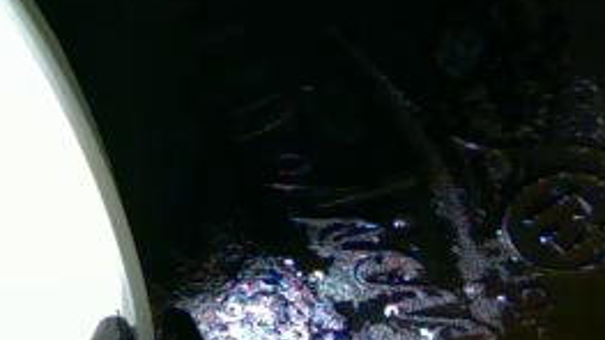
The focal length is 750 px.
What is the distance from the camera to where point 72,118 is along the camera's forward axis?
0.098 metres

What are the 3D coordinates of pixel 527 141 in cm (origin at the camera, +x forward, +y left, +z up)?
(9.9, -2.6, 0.4)

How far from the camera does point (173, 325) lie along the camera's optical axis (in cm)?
8.8

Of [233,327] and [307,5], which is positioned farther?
[233,327]

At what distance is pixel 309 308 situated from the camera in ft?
0.364

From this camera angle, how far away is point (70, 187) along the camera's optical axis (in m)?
0.102

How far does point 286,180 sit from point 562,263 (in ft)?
0.119

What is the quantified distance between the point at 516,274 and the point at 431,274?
10mm

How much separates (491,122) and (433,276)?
23mm

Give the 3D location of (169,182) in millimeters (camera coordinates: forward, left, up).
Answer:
(104, 19, -2)

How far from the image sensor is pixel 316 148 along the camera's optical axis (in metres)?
0.100

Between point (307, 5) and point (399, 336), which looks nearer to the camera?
point (307, 5)

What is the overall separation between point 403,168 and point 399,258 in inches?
0.52

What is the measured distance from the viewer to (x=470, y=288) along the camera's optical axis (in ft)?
0.356

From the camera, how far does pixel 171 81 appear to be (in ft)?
0.322

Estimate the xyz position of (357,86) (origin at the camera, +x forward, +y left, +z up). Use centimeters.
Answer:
(9.6, -0.6, 1.1)

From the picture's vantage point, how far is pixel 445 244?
10.6 cm

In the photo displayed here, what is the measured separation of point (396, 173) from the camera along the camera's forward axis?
10.1 centimetres
